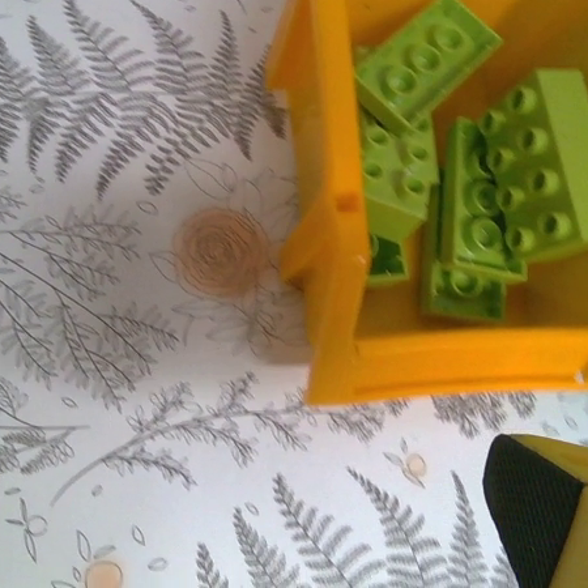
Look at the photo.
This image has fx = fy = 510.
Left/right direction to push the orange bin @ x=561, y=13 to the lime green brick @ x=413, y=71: left.
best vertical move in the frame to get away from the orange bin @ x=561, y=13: down
